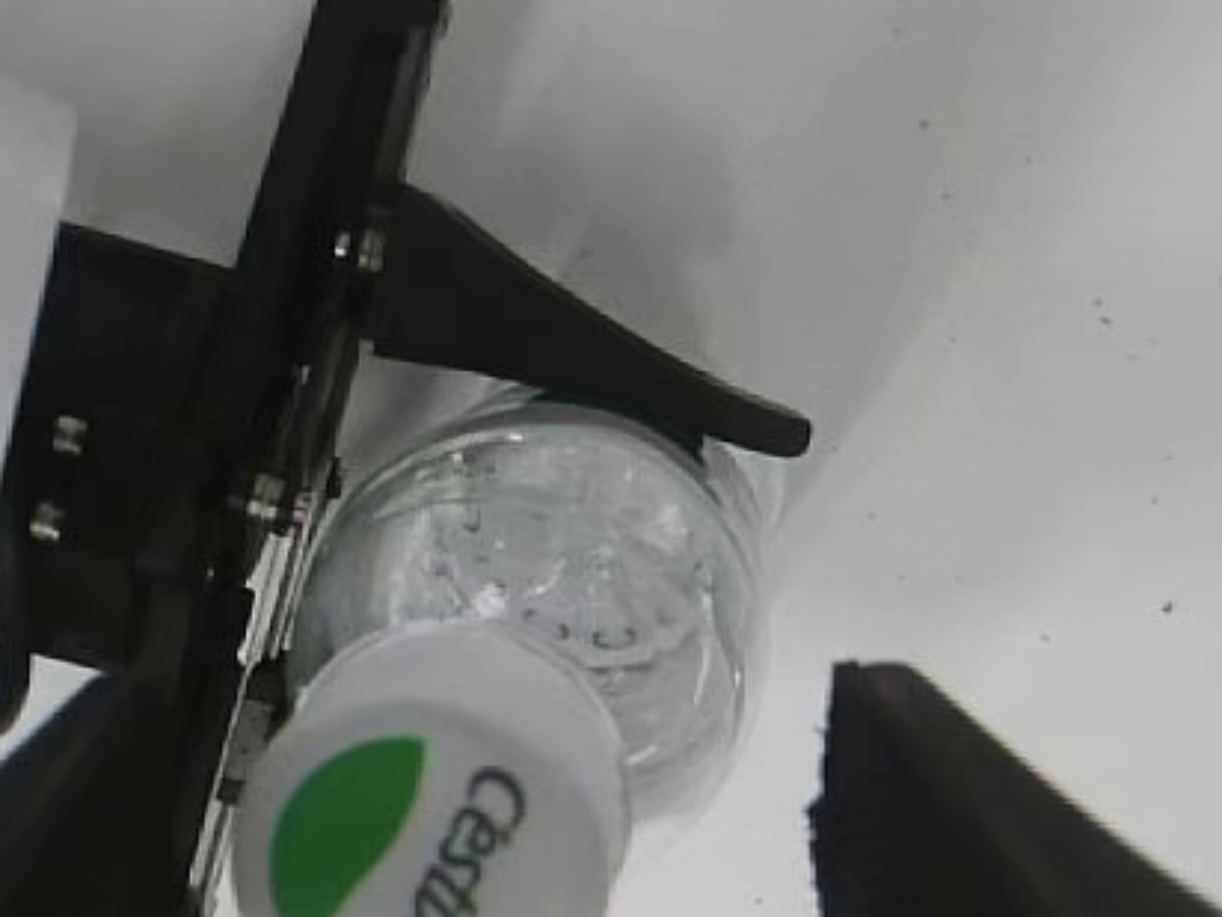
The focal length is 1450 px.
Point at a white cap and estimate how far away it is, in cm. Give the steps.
Pixel: (434, 817)
Edge pixels: (251, 778), (608, 889)
Span in pixels = √((608 − 251)² + (889 − 778)²) = 374 px
Physical span ≈ 3.3 cm
Depth = focal length × physical span / span in pixels = 1450 × 3.3 / 374 = 12.8 cm
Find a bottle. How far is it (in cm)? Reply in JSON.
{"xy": [520, 654], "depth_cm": 13.8}
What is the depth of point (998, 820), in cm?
9.2
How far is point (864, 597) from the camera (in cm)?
30.0
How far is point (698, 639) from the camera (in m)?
0.185
